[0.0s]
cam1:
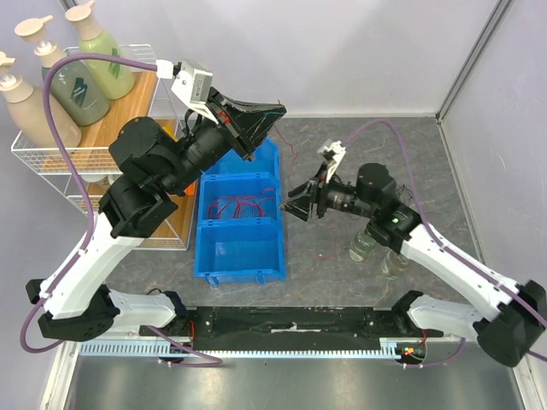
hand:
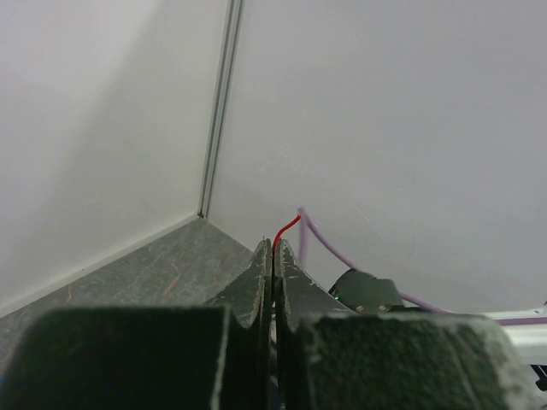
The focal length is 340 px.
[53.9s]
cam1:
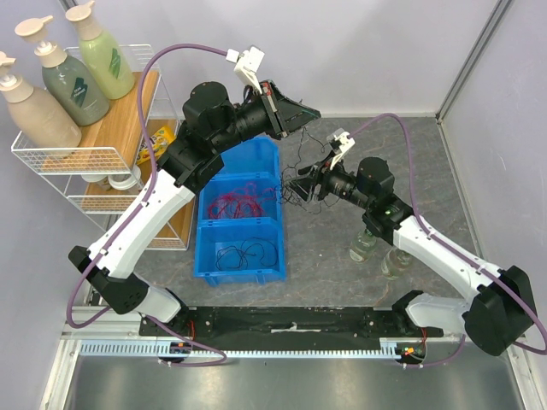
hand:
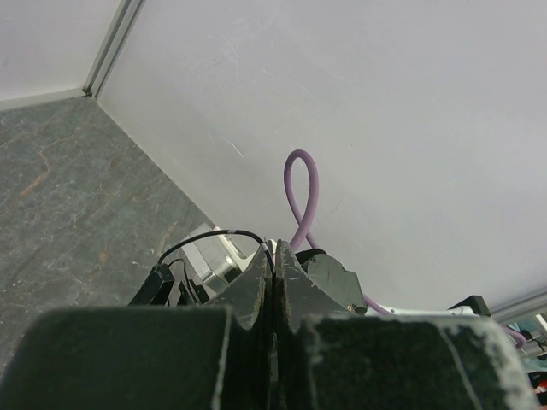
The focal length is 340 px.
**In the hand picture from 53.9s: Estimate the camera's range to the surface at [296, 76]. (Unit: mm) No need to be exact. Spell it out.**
Six hundred fifty-nine millimetres.

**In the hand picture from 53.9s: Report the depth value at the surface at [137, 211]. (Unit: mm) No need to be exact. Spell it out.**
Seven hundred two millimetres.

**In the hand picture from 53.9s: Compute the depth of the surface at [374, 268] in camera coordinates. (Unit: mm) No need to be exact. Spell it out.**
Seven hundred eighty-nine millimetres.

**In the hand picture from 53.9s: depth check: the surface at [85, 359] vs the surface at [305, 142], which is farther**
The surface at [305, 142].

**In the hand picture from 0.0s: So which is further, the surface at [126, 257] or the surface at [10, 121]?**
The surface at [126, 257].

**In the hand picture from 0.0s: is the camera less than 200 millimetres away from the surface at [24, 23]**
No.

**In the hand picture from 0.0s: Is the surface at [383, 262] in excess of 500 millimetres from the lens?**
Yes.

